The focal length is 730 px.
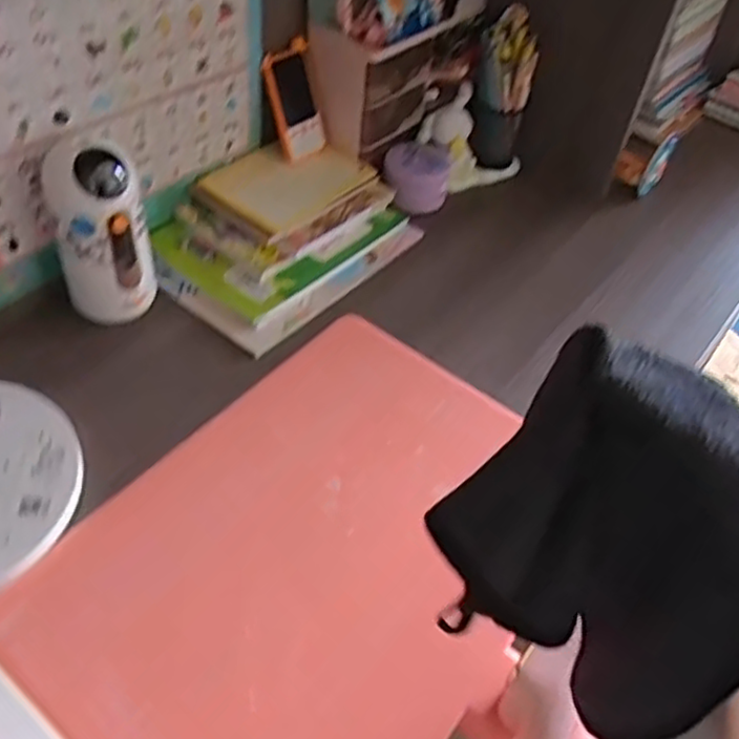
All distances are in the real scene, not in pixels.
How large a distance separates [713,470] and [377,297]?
48.77 inches

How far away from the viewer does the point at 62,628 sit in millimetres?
519

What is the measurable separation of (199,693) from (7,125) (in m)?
0.48

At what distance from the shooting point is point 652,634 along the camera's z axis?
1.065 ft

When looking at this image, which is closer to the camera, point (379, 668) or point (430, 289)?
point (379, 668)

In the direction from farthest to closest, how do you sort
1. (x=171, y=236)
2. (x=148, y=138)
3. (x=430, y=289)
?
1. (x=430, y=289)
2. (x=171, y=236)
3. (x=148, y=138)

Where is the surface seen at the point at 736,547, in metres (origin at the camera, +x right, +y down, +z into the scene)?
(0.148, 0.072, 0.295)

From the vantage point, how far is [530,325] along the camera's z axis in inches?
61.09

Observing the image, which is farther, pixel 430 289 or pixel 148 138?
pixel 430 289

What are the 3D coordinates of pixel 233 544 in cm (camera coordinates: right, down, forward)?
(-10.7, 13.8, 57.6)

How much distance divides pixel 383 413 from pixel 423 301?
0.86 m

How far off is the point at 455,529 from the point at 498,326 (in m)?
1.23

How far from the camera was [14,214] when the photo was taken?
2.150ft

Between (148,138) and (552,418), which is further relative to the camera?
(148,138)

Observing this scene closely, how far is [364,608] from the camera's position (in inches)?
22.05

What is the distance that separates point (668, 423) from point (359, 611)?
336 mm

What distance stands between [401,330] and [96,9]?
102.6cm

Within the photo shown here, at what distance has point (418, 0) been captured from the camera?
32.23 inches

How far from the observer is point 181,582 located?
55.7 centimetres

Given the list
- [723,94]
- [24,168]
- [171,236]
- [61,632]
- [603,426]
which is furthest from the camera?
[723,94]

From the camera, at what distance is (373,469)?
2.111 ft

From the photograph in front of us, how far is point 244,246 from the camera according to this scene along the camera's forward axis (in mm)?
777

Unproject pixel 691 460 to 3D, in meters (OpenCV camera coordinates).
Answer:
(0.129, 0.036, 0.292)
